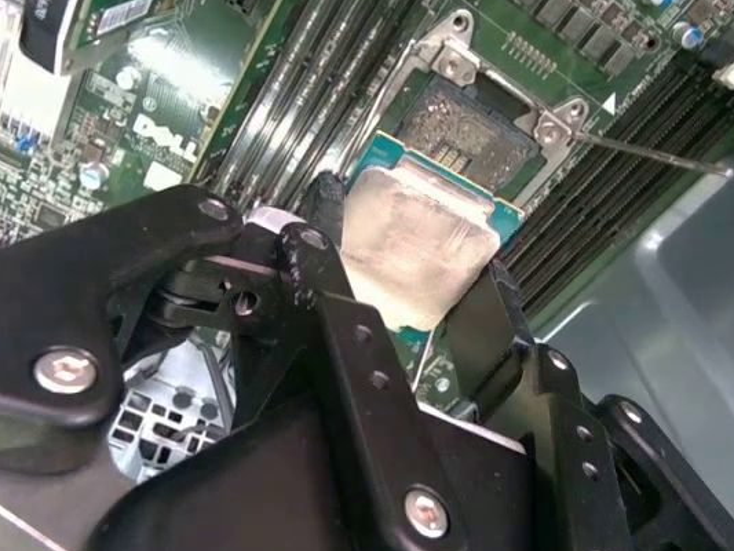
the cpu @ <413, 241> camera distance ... 14.5 cm.
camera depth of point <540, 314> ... 26.2 cm.
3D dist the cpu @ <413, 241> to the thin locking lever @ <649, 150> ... 12.8 cm.
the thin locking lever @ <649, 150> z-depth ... 21.4 cm.
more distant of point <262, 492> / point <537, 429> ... Point <537, 429>.
